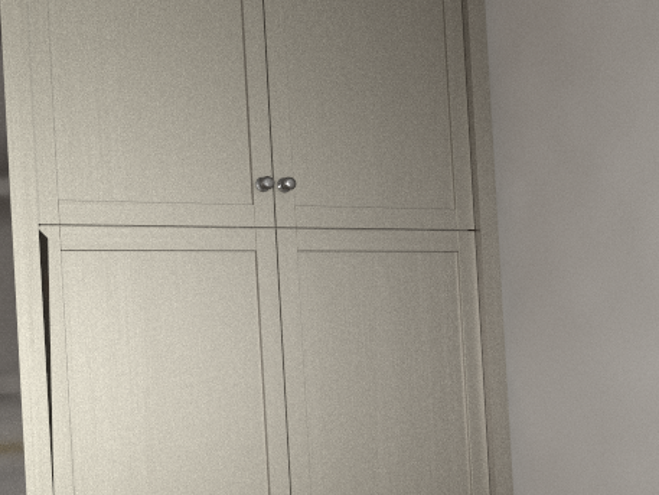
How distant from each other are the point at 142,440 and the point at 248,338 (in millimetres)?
293

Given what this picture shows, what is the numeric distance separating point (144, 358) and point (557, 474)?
874 millimetres

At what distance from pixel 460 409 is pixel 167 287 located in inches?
27.7

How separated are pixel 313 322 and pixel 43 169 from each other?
0.61 meters

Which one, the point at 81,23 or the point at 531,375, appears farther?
the point at 531,375

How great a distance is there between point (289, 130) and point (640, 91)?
2.23 ft

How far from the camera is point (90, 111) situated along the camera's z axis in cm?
238

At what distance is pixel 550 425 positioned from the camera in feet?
8.53

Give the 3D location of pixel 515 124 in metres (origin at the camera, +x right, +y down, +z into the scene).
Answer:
(0.39, -0.26, 2.72)

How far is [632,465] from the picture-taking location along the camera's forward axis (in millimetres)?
2386

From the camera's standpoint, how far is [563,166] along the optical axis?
258 centimetres

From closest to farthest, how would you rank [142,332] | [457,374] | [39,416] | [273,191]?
[39,416] → [142,332] → [273,191] → [457,374]

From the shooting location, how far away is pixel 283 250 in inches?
99.4

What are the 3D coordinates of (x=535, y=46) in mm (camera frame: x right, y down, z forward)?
(422, -407, 2661)

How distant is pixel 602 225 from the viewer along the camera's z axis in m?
2.47

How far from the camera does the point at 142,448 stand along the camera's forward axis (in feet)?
7.68

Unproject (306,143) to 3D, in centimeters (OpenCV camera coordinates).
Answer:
(-5, -21, 259)

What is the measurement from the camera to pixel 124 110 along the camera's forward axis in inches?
94.8

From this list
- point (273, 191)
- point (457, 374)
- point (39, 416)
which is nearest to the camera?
point (39, 416)

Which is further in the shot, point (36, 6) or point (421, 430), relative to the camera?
point (421, 430)

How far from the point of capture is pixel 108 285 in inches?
92.6

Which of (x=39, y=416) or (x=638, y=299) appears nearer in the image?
(x=39, y=416)

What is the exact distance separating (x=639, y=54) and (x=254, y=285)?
0.84m
